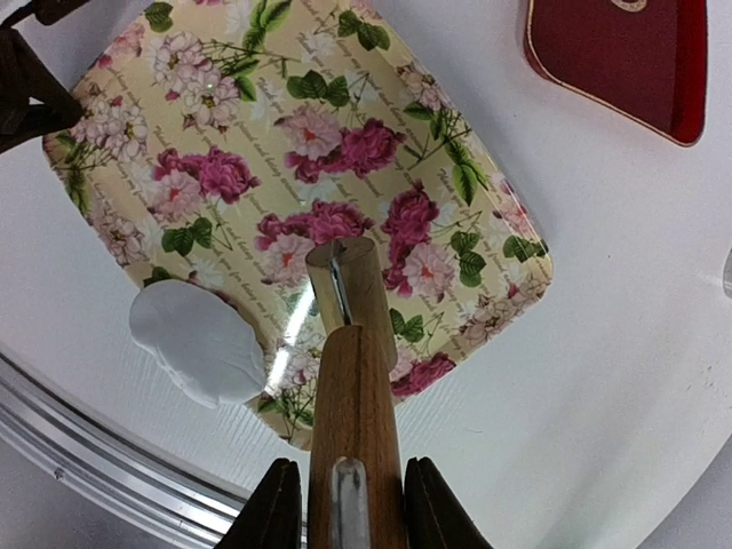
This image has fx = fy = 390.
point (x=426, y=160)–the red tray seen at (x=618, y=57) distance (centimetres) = 17
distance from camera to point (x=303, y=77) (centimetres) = 21
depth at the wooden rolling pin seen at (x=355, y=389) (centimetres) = 11
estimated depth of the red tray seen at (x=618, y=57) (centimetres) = 21
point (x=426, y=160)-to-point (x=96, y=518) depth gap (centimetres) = 5
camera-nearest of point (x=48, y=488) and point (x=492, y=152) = point (x=492, y=152)
